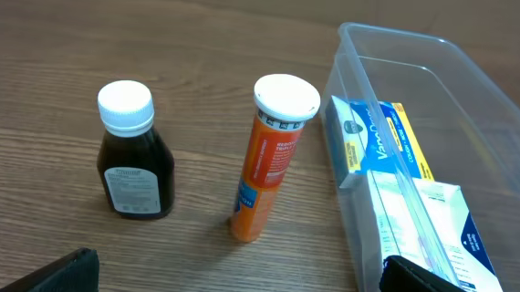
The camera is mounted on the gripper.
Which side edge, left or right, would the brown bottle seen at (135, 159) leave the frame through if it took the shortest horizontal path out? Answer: left
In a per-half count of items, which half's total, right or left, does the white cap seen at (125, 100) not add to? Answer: right
